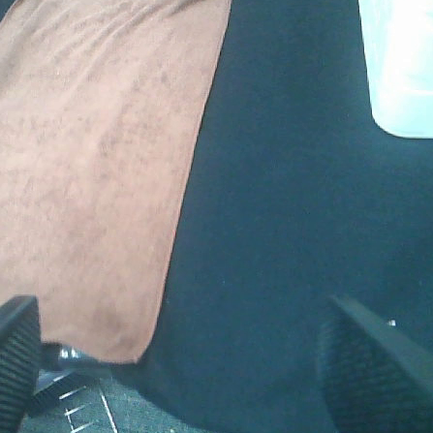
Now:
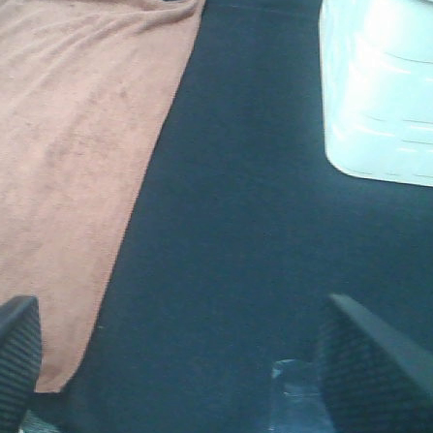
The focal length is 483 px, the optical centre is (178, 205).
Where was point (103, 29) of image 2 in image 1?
[138, 14]
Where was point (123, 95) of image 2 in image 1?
[164, 79]
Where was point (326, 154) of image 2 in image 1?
[373, 117]
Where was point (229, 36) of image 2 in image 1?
[263, 5]
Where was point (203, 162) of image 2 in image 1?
[249, 137]
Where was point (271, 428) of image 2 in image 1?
hidden
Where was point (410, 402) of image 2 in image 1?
on the gripper
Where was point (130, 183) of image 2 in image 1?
[180, 165]
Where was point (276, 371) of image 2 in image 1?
hidden
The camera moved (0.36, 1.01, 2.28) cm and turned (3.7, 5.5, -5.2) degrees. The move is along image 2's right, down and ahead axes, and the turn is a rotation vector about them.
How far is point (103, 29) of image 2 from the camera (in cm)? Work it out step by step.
Match in image 1: (138, 14)
Lens distortion: small
With the camera's turn undone = (138, 14) rotated by (-3.7, -5.5, 5.2) degrees = (108, 43)
Disparity in y = 43 − 29 = 14 px
Pixels from centre = 43 − 205 = -162 px
Depth = (focal length × move down − pixels from centre × move ahead) ÷ disparity = (483 × 1.01 − (-162) × 2.28) ÷ 14 = (487.83 − (-369.36)) ÷ 14 = 857.19 ÷ 14 = 61.2 cm
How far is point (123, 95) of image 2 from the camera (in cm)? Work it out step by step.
Match in image 1: (164, 79)
Lens distortion: small
With the camera's turn undone = (164, 79) rotated by (-3.7, -5.5, 5.2) degrees = (128, 108)
Disparity in y = 108 − 95 = 13 px
Pixels from centre = 108 − 205 = -97 px
Depth = (focal length × move down − pixels from centre × move ahead) ÷ disparity = (483 × 1.01 − (-97) × 2.28) ÷ 13 = (487.83 − (-221.16)) ÷ 13 = 708.99 ÷ 13 = 54.5 cm
